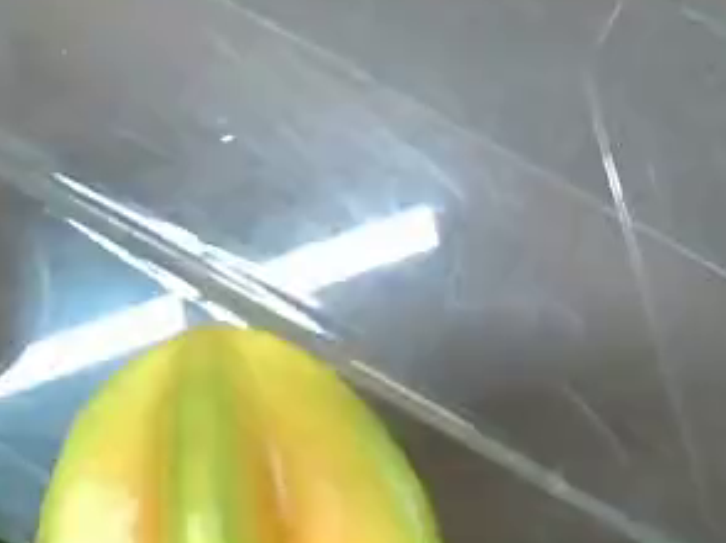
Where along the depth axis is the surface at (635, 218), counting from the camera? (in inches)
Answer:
11.8
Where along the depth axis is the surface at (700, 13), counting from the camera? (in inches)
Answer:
11.9
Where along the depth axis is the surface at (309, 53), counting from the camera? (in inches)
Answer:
12.2
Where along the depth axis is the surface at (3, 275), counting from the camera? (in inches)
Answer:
12.3
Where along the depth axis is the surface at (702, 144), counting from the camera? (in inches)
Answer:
11.8
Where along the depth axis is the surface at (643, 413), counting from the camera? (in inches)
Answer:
11.6
